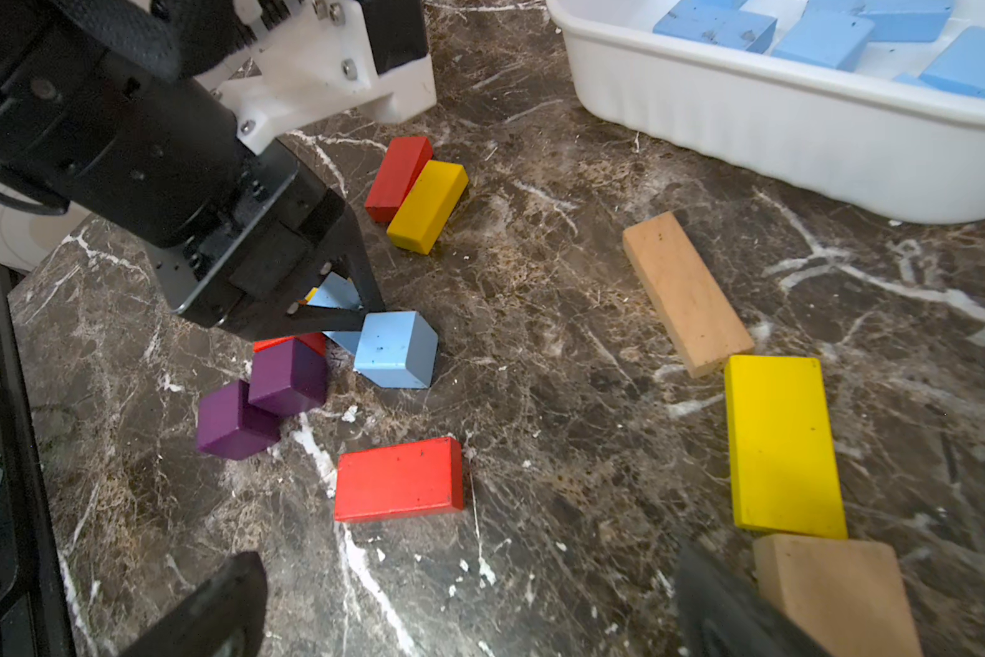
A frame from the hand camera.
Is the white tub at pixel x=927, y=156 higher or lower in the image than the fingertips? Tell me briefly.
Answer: In the image, the white tub at pixel x=927, y=156 appears higher than the fingertips.
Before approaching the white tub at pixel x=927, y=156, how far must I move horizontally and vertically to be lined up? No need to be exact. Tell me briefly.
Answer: Shift 163 millimeters right and 73 millimeters up.
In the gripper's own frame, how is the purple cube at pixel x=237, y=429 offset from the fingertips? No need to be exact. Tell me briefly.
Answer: It's 124 millimeters left, 54 millimeters down and 113 millimeters forward.
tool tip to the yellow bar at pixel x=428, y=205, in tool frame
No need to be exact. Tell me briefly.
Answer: About 28 millimeters left, 36 millimeters up and 208 millimeters forward.
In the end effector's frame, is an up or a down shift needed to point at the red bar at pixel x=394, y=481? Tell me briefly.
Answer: Go down.
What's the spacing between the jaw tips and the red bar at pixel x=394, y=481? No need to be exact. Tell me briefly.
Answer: Around 106 millimeters to the red bar at pixel x=394, y=481.
